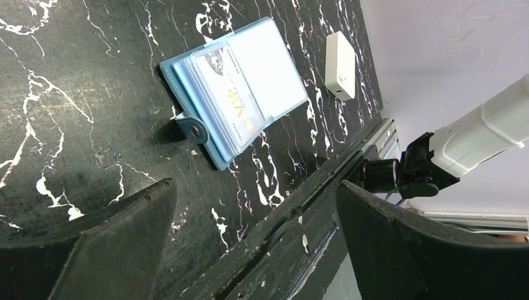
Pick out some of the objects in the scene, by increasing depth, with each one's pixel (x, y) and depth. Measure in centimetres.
- light blue plastic case: [229, 89], 24.9 cm
- white box: [340, 74], 44.2 cm

